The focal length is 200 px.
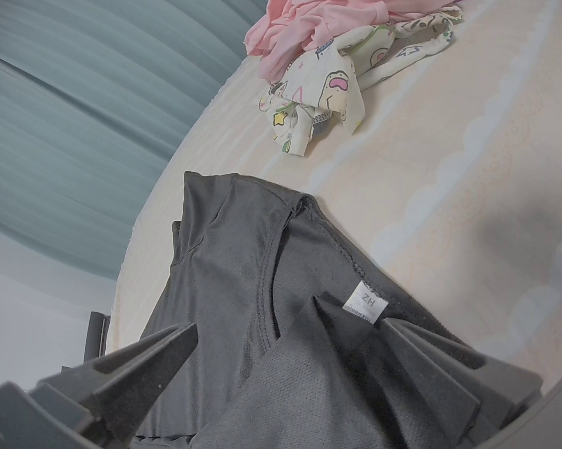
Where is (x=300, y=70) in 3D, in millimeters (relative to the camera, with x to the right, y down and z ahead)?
(18, -143, 159)

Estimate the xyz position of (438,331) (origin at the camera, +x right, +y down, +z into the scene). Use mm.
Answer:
(72, 49, 71)

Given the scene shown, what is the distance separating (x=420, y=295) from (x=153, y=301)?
435 millimetres

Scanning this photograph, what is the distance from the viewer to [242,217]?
21.0cm

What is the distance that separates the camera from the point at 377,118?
5.66 inches

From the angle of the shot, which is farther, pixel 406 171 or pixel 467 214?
pixel 406 171

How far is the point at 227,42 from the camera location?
101.2 cm

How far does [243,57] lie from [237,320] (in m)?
1.545

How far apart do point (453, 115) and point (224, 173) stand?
302 millimetres

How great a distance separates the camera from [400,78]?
0.457 ft

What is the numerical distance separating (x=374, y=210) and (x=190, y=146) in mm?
787

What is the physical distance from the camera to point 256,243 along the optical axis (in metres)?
0.171

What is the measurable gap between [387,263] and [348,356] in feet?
0.177

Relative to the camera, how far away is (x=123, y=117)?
1.074 metres

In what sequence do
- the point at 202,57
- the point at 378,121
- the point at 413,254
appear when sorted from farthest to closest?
the point at 202,57, the point at 378,121, the point at 413,254

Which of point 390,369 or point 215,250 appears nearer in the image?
point 390,369

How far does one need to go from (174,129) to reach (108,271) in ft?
5.982

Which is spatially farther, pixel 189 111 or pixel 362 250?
pixel 189 111

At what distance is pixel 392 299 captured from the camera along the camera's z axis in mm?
92

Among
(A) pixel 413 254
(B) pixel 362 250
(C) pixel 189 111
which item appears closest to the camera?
(A) pixel 413 254

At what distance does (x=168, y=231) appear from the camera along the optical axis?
431mm

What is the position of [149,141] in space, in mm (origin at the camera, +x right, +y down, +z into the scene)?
(-953, -604, 1251)

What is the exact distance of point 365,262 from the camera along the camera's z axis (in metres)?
0.110
